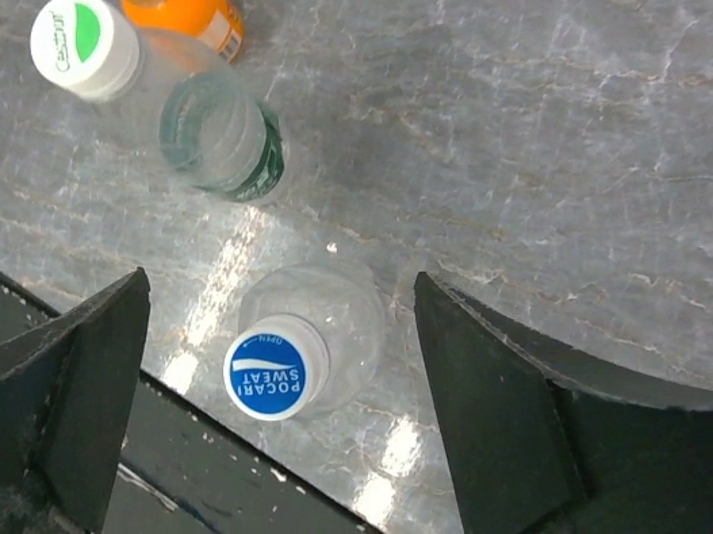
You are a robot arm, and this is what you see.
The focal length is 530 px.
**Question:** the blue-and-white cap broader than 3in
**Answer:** No

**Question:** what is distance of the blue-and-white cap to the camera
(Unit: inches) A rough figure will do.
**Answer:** Approximately 6in

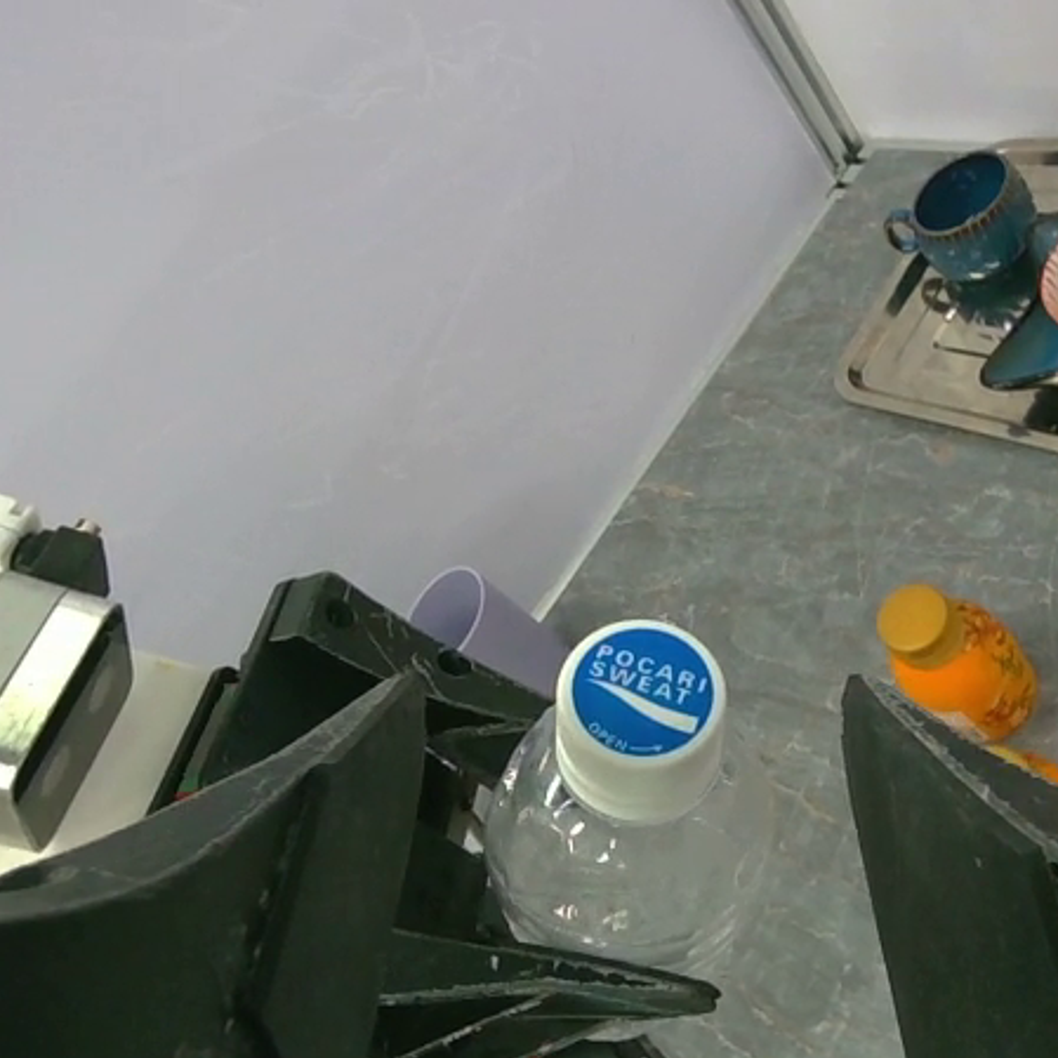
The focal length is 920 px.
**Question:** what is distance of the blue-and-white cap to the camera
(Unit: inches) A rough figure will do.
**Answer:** Approximately 6in

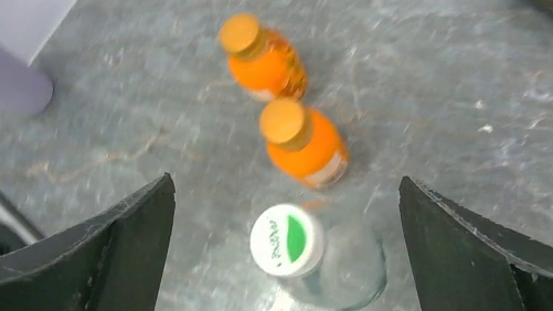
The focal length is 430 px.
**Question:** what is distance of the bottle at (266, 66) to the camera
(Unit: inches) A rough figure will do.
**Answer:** Approximately 16in

